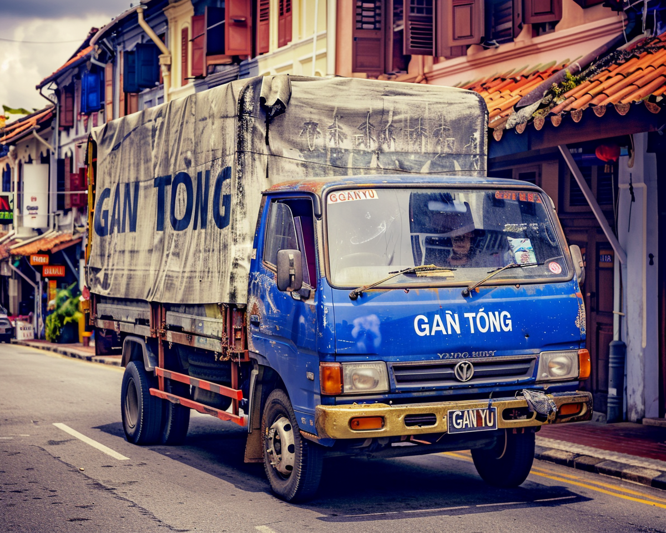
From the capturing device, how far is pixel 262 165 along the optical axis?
25.5 ft

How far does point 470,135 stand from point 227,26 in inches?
645

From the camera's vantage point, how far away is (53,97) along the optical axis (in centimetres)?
4069

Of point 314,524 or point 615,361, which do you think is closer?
point 314,524

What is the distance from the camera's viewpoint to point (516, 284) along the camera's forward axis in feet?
22.1

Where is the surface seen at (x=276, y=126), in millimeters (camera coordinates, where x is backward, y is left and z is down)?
(-7785, 460, -1145)

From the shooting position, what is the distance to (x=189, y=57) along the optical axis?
26.6 meters

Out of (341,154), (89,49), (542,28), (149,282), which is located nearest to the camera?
(341,154)

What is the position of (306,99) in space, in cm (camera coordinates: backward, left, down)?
(-791, 22, -139)

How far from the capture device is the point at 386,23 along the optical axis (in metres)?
18.4

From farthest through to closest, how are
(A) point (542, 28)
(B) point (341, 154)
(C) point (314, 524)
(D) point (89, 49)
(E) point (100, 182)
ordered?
(D) point (89, 49)
(A) point (542, 28)
(E) point (100, 182)
(B) point (341, 154)
(C) point (314, 524)

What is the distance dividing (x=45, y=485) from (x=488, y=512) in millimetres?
3630

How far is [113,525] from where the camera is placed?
651cm

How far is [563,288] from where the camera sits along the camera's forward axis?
6859 mm

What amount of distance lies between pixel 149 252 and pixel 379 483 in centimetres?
343

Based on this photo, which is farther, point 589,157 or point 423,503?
point 589,157

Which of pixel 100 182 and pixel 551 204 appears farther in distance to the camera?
pixel 100 182

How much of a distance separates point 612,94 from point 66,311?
26.1 meters

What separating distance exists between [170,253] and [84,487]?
2412mm

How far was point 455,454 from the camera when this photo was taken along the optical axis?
375 inches

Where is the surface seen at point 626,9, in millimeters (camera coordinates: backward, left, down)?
(-11969, -3693, -3232)

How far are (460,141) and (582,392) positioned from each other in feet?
8.54

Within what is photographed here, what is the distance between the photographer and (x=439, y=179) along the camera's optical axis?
7.05 metres
